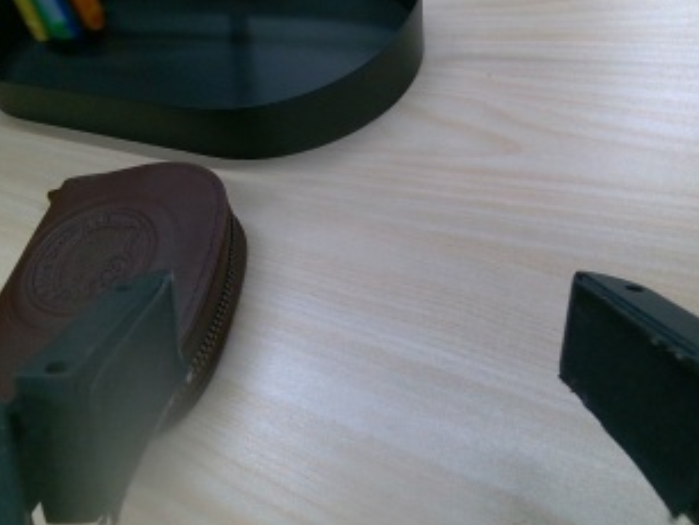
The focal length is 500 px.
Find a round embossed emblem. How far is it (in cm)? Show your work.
Location: (97, 249)
Endpoints: (27, 293), (148, 219)
Size in the image = sqrt((148 - 27)^2 + (293 - 219)^2) = 142 px
Physical size: about 4.8 cm
Depth = focal length * physical size / size in the image = 500 * 4.8 / 142 = 16.9 cm
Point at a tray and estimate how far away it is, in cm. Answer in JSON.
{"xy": [220, 74], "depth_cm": 27.5}
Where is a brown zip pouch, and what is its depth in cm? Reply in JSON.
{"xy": [140, 220], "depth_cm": 18.4}
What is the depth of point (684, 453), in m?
0.069
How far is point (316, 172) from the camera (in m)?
0.218
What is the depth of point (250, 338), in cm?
17.6
